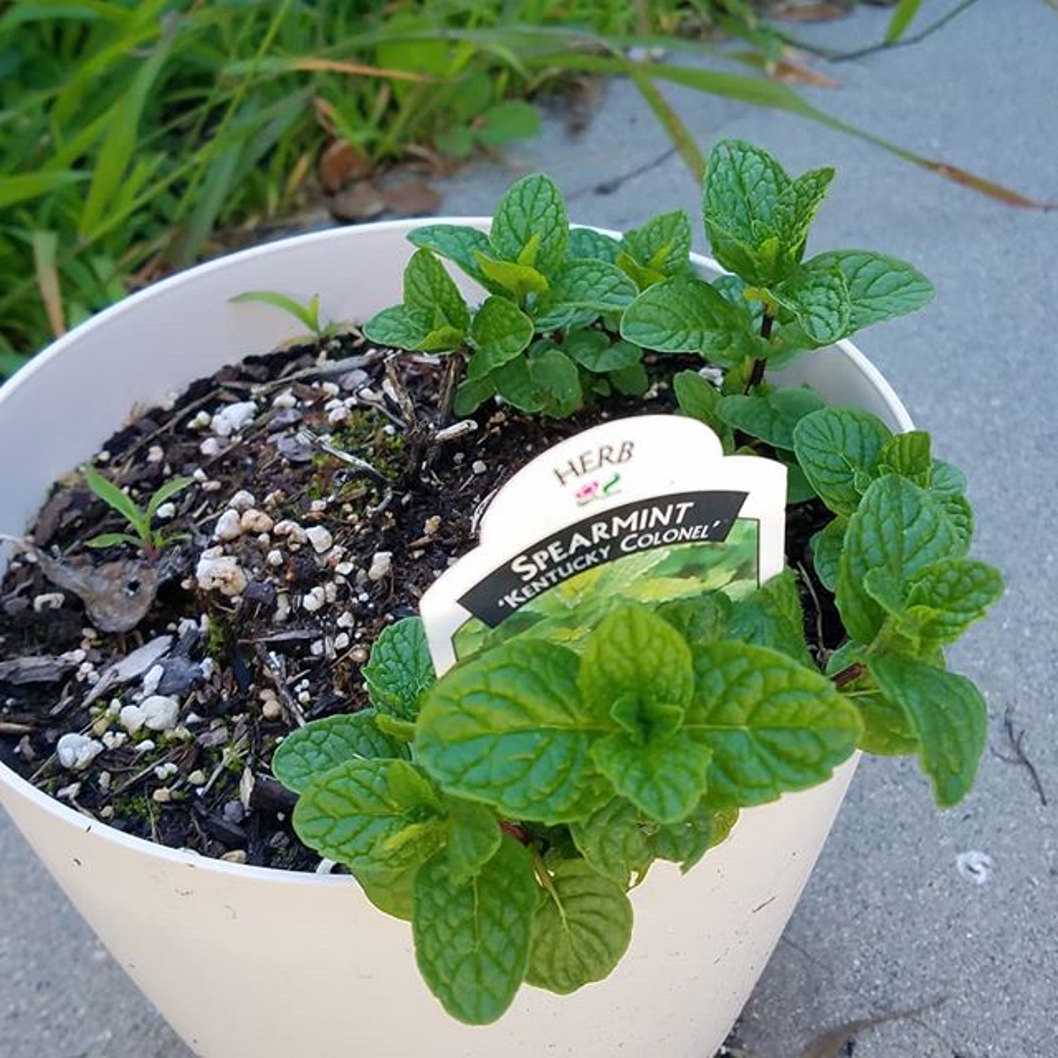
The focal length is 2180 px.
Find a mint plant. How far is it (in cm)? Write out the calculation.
Pixel: (643, 643)
Edge pixels: (471, 1020), (822, 174)
Apparent size = sqrt((822 - 471)^2 + (1020 - 174)^2) = 916 px
Physical size: about 15.2 cm
Distance = focal length * physical size / apparent size = 2180 * 15.2 / 916 = 36.2 cm
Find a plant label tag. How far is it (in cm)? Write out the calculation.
Pixel: (609, 534)
Edge pixels: (420, 607), (784, 468)
Apparent size = sqrt((784 - 420)^2 + (607 - 468)^2) = 390 px
Physical size: about 6.4 cm
Distance = focal length * physical size / apparent size = 2180 * 6.4 / 390 = 35.8 cm
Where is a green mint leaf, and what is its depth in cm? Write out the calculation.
Pixel: (514, 733)
Edge pixels: (442, 676), (605, 802)
Apparent size = sqrt((605 - 442)^2 + (802 - 676)^2) = 206 px
Physical size: about 3.2 cm
Distance = focal length * physical size / apparent size = 2180 * 3.2 / 206 = 33.9 cm
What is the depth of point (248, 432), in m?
0.480
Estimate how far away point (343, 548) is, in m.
0.441
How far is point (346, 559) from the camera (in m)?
0.439
